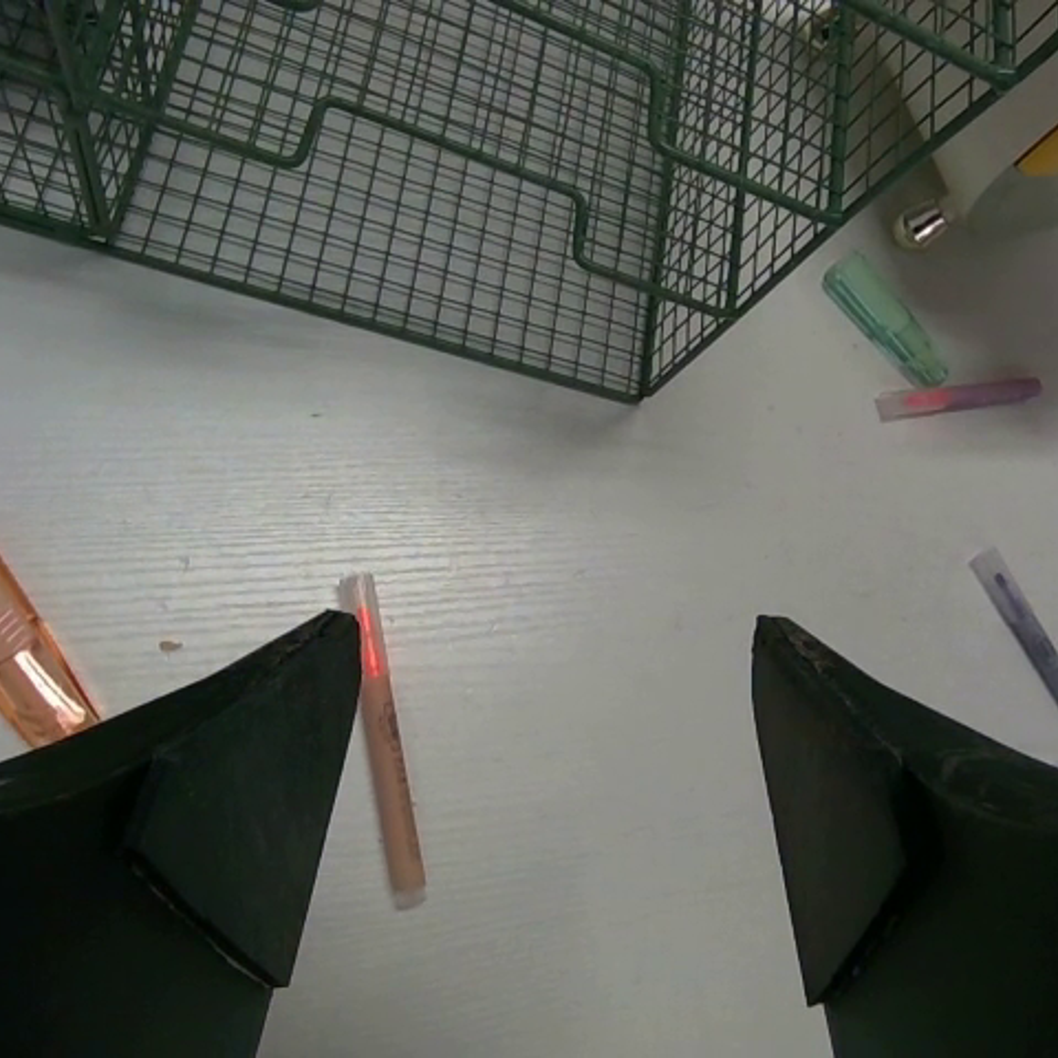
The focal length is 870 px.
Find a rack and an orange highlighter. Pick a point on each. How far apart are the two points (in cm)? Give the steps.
Rack: at (622, 232), depth ≈ 41.2 cm
Orange highlighter: at (358, 589), depth ≈ 32.6 cm
Gap across the image ≈ 19.5 cm
Depth gap = 41.2 - 32.6 = 8.6 cm
Distance = √(gap across the image² + depth gap²) = √(19.5² + 8.6²) = 21.3 cm
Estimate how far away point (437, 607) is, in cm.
33.9
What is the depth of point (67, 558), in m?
0.294
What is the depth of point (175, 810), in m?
0.084
